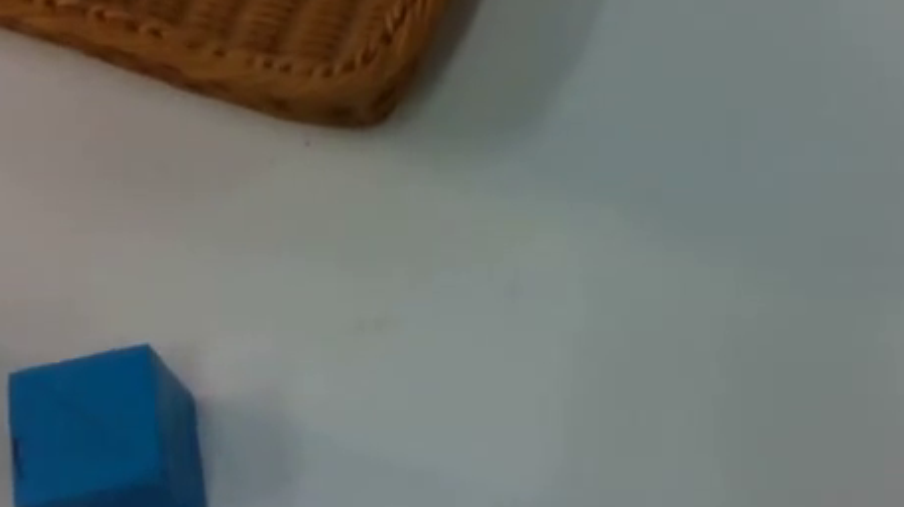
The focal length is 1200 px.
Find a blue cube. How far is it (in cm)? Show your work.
Position in the image: (106, 446)
Endpoints: (12, 465), (198, 427)
Apparent size = √((198 - 12)² + (465 - 427)²) = 190 px
Actual size ≈ 6.7 cm
Distance = focal length × actual size / apparent size = 1200 × 6.7 / 190 = 42.3 cm
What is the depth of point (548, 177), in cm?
49.6
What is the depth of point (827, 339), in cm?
46.2
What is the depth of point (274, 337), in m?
0.47
